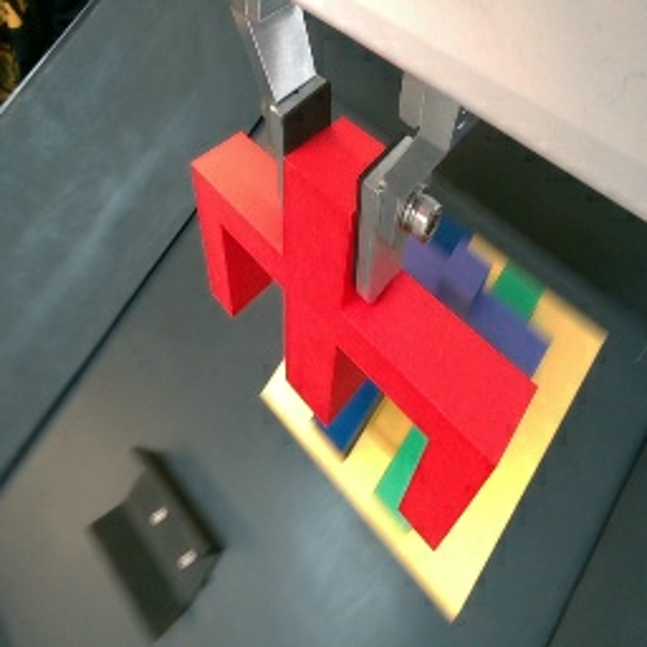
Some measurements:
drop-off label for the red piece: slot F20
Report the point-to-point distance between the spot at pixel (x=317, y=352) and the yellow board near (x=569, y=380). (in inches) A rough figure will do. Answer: Approximately 12 in.
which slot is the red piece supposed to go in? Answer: the red piece should go in slot F20.
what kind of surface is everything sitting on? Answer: it's a plain dark grey surface.
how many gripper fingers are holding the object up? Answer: two fingers
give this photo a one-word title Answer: grasped
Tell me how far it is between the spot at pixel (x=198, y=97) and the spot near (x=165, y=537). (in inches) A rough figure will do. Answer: About 16 in.
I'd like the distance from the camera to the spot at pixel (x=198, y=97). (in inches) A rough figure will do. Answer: About 21 in.
